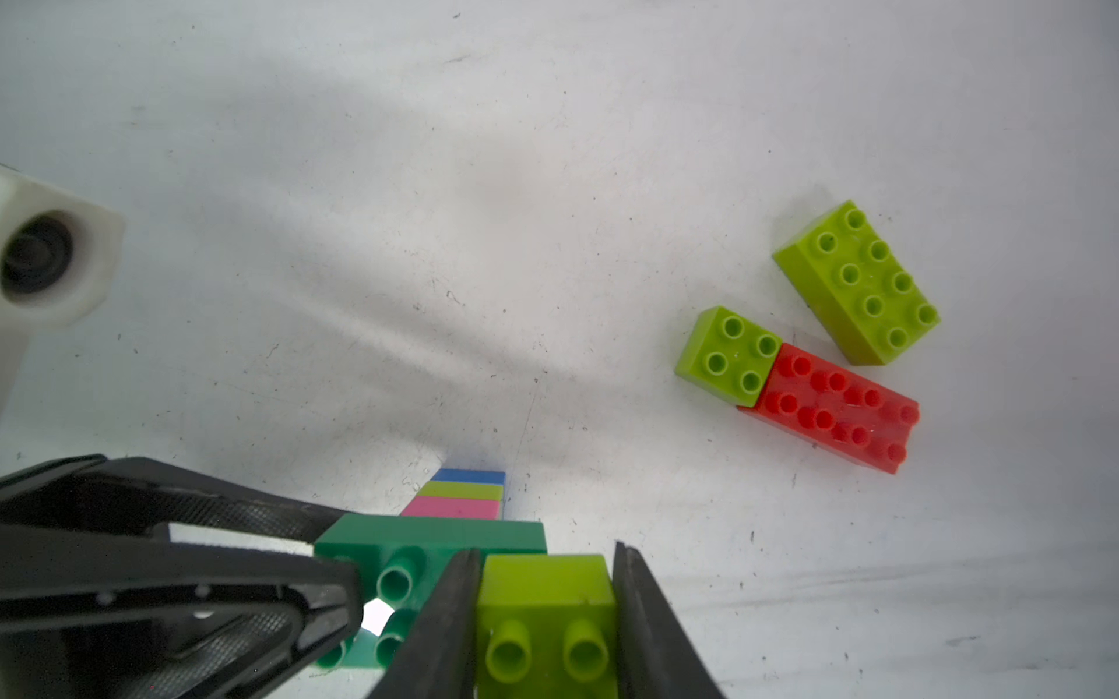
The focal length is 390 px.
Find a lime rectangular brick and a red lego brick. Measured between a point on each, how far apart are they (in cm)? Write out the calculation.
Lime rectangular brick: at (860, 292), depth ≈ 17.4 cm
Red lego brick: at (817, 401), depth ≈ 16.9 cm
Gap in the image plane ≈ 5.0 cm
Depth gap = 17.4 − 16.9 = 0.5 cm
Total distance = √(gap in the image plane² + depth gap²) = √(5.0² + 0.5²) = 5.0 cm
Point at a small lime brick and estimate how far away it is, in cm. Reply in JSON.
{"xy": [545, 598], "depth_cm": 8.0}
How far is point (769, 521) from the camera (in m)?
0.185
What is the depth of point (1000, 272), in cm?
19.5
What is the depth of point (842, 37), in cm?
20.1
